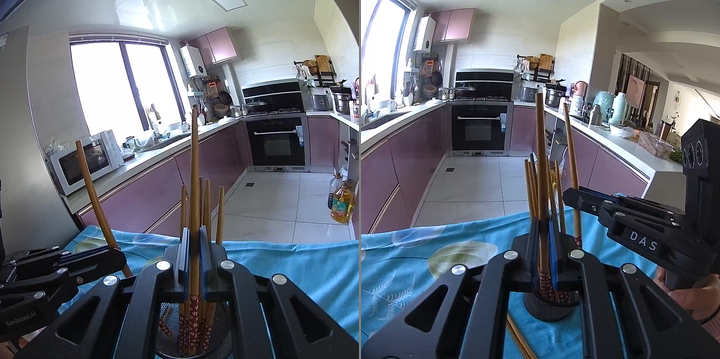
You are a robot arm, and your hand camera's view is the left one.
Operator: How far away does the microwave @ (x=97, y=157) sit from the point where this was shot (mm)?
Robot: About 917 millimetres
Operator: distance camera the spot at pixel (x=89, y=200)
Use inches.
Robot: About 29 inches
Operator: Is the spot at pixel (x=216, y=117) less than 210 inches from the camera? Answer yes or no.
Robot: Yes
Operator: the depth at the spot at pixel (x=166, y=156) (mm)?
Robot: About 1121 millimetres
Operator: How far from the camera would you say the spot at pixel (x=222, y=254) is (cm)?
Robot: About 9 centimetres
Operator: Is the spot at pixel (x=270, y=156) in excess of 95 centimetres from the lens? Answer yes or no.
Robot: Yes
